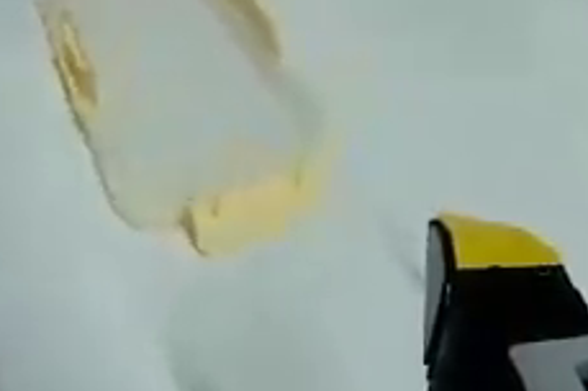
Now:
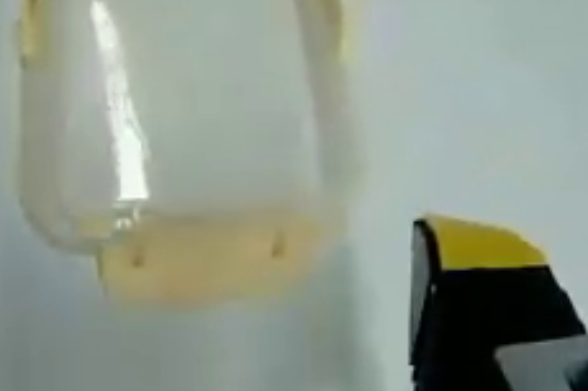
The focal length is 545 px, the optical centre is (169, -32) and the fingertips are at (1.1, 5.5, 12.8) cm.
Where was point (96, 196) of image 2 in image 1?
[165, 194]
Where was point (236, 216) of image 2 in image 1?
[262, 176]
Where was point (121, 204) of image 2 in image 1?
[184, 196]
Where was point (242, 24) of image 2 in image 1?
[213, 69]
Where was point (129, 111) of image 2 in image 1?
[164, 140]
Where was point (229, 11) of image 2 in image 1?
[202, 64]
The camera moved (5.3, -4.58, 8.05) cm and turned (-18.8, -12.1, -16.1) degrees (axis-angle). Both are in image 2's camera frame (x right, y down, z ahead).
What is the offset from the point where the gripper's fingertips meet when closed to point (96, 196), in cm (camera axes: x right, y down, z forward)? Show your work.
In image 1: (165, 194)
Lens distortion: large, but it has little effect on this depth
With the camera's turn undone = (165, 194) rotated by (18.8, 12.1, 16.1) degrees = (242, 13)
Shift in y = 13 − 196 = -183 px
Pixels from centre = 13 − (-32) = 45 px
Depth = (focal length × move down − pixels from centre × move ahead) ÷ shift = (545 × (-4.58) − 45 × 8.05) ÷ (-183) = (-2496.1 − 362.25) ÷ (-183) = -2858.35 ÷ (-183) = 15.6 cm
Right of the camera ≈ -2.2 cm
Down from the camera ≈ 7.0 cm
From the fingertips = (right, down, depth) − fingertips = (-2.2, 7.0, 15.6) − (1.1, 5.5, 12.8) = (-3.3, 1.5, 2.8) cm
If I closed now, would that point be between the fingertips? no
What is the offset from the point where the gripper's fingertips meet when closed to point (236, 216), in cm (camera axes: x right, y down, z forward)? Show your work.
In image 1: (262, 176)
Lens distortion: large, but it has little effect on this depth
With the camera's turn undone = (262, 176) rotated by (18.8, 12.1, 16.1) degrees = (338, 27)
Shift in y = 27 − 216 = -189 px
Pixels from centre = 27 − (-32) = 59 px
Depth = (focal length × move down − pixels from centre × move ahead) ÷ shift = (545 × (-4.58) − 59 × 8.05) ÷ (-189) = (-2496.1 − 474.95) ÷ (-189) = -2971.05 ÷ (-189) = 15.7 cm
Right of the camera ≈ 2.1 cm
Down from the camera ≈ 7.8 cm
From the fingertips = (right, down, depth) − fingertips = (2.1, 7.8, 15.7) − (1.1, 5.5, 12.8) = (1.0, 2.3, 2.9) cm
If I closed now, would that point be between the fingertips? no
